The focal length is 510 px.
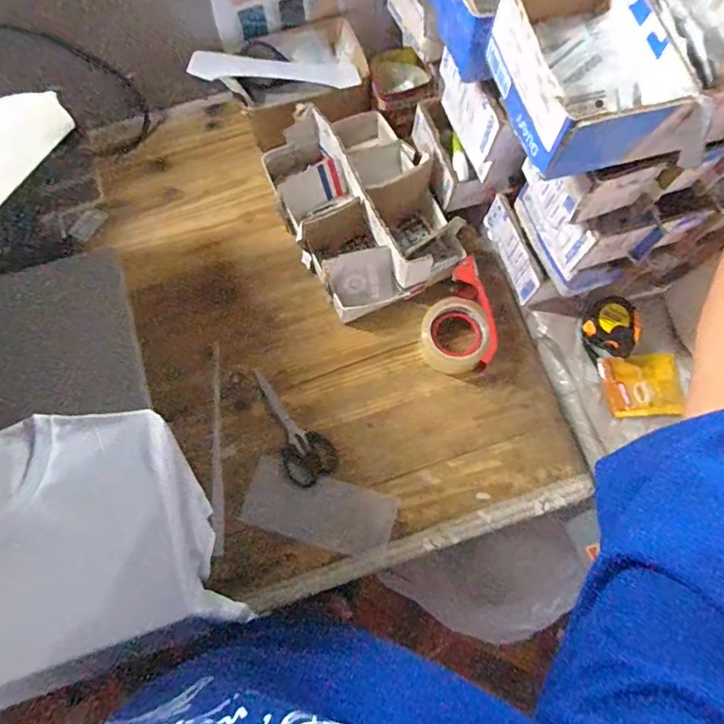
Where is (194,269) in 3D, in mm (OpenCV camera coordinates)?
(-271, -149, 818)

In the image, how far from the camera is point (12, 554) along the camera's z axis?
0.56m

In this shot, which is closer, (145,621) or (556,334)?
(145,621)

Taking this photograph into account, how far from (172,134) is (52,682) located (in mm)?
817

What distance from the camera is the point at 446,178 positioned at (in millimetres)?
738

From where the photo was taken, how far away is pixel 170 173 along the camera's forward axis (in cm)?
88.0

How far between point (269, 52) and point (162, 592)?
0.85 metres

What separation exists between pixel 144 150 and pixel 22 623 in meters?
0.74

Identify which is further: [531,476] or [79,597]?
[531,476]

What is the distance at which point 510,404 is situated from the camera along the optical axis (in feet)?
2.40

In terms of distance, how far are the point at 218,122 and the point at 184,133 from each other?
62mm

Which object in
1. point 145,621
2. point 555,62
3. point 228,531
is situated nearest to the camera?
point 555,62

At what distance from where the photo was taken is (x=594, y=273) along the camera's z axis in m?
0.61

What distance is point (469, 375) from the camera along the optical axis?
0.74 m

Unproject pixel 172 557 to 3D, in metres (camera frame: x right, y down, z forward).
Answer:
(-0.213, 0.219, 0.576)

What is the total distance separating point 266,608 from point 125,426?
0.30 m

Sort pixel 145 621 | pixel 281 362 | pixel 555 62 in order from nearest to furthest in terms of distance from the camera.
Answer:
pixel 555 62 → pixel 145 621 → pixel 281 362

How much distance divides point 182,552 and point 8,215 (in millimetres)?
571

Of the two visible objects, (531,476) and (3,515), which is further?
(531,476)

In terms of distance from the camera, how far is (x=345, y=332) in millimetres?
762

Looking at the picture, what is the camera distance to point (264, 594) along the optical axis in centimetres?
67.1

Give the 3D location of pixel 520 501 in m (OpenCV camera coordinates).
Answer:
(0.218, 0.192, 0.697)

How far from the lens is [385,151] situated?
811mm
